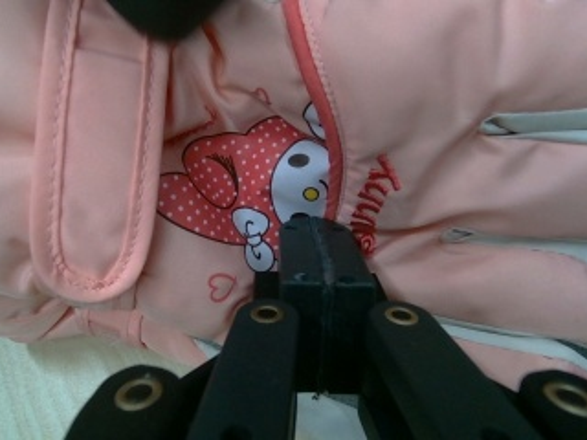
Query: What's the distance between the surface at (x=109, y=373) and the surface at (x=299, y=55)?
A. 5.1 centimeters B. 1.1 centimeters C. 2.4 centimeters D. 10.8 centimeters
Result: D
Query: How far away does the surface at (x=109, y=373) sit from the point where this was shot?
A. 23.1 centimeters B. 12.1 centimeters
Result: B
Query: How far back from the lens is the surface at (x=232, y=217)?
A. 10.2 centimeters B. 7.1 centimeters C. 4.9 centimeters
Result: A
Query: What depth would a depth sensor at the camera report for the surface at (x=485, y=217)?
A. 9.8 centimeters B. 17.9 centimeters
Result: A
